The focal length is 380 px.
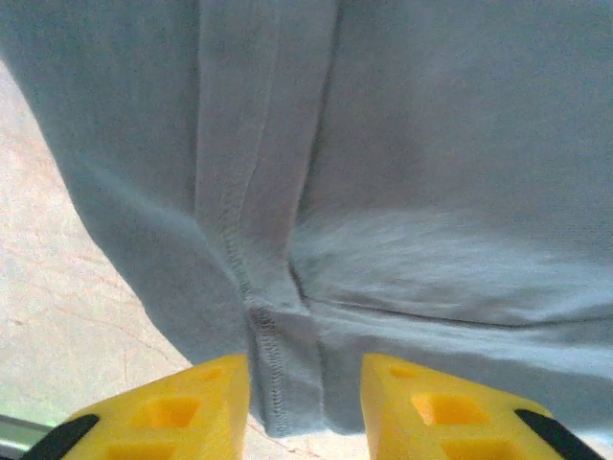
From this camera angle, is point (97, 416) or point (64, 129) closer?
point (97, 416)

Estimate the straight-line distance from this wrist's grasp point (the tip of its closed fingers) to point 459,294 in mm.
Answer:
54

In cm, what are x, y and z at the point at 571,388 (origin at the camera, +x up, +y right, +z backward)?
(-5.3, 9.1, -12.6)

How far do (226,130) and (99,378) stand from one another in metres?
0.130

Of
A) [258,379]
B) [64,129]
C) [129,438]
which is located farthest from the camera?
[258,379]

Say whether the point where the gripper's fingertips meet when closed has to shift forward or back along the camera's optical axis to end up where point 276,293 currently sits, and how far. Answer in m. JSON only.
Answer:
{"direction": "forward", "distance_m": 0.032}

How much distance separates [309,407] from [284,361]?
0.089 ft

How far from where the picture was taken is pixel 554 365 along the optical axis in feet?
0.406

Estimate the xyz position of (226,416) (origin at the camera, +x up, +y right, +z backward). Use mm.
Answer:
(-34, -14, -69)

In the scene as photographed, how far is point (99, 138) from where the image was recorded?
0.123 m

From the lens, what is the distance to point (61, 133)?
0.412ft

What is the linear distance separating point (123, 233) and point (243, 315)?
5.4 cm

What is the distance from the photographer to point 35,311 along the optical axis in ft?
0.514

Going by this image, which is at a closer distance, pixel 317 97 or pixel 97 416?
pixel 97 416

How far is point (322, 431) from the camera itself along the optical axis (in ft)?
0.551

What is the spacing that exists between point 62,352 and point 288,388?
0.101 meters

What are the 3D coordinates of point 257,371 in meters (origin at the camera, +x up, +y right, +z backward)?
(-0.053, -0.017, -0.143)

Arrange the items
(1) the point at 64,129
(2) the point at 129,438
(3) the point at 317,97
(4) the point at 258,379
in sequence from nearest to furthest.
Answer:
(2) the point at 129,438, (3) the point at 317,97, (1) the point at 64,129, (4) the point at 258,379

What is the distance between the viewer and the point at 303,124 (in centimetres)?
10.4

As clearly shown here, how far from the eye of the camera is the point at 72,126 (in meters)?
0.124

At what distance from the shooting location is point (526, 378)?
5.05 inches

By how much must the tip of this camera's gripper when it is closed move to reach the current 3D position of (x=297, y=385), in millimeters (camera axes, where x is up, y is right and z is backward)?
(-25, -2, -52)

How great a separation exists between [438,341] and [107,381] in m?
0.142

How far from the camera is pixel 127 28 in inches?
4.32

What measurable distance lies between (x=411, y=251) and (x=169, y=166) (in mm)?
79

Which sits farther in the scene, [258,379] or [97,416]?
[258,379]

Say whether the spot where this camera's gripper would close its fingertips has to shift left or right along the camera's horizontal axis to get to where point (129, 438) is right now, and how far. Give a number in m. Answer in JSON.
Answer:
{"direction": "left", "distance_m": 0.027}
